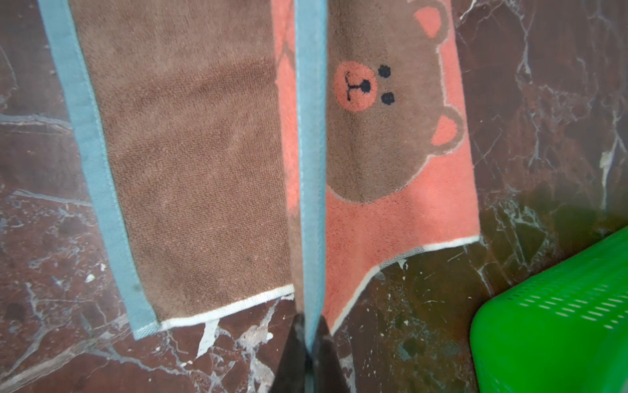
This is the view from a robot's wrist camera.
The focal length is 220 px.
<question>Which way, right or left, should the green basket seen at (550, 332) be shifted to be centred horizontally in the image?</question>
<answer>left</answer>
<question>Using the green basket seen at (550, 332) as the origin, is the towel seen at (402, 198) up or down along the image's vertical axis?</question>
<answer>up</answer>
<question>Horizontal direction for moving the green basket seen at (550, 332) to the towel seen at (402, 198)? (left/right)</question>
<answer>left</answer>
